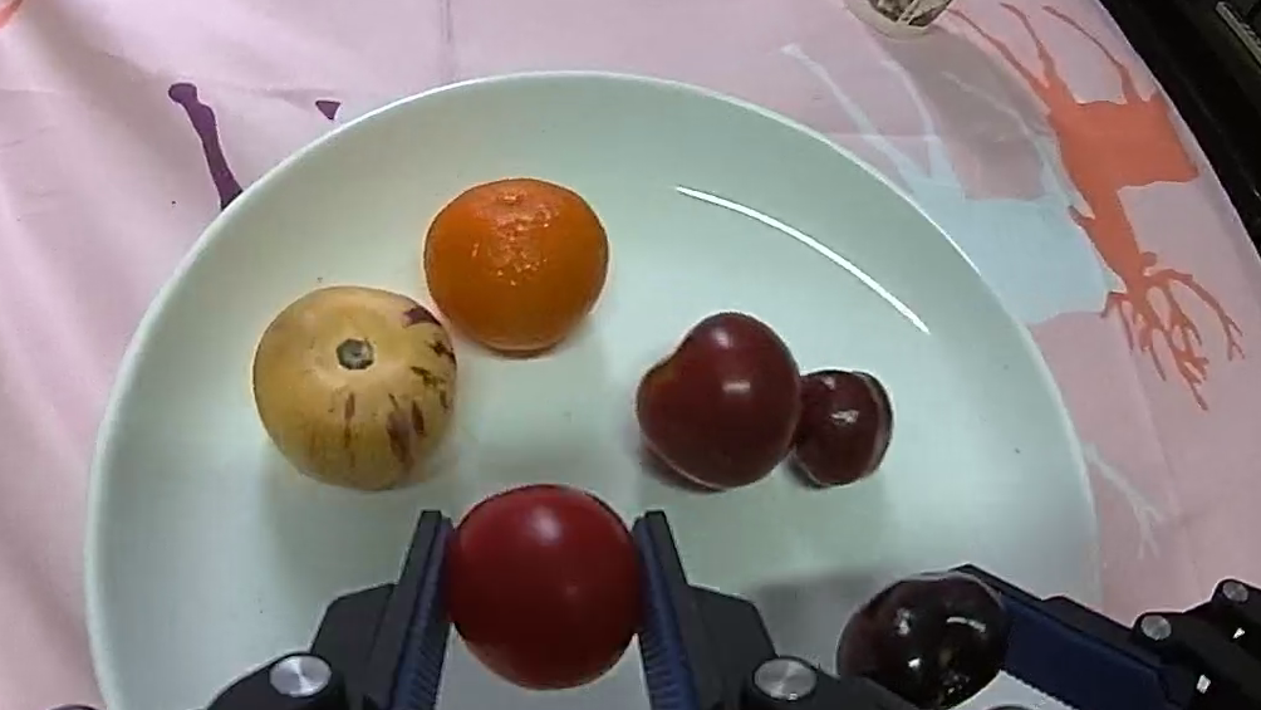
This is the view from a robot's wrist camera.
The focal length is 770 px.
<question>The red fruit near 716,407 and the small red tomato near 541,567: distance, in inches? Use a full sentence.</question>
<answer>The actual distance between the red fruit near 716,407 and the small red tomato near 541,567 is close to 3.0 in.</answer>
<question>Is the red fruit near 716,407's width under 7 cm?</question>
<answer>yes</answer>
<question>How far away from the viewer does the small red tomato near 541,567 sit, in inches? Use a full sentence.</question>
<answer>Looking through the camera, the small red tomato near 541,567 is about 4.1 in away.</answer>
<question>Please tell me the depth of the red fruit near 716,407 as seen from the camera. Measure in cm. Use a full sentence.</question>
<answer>In this image, the depth of the red fruit near 716,407 is roughly 16.8 cm.</answer>
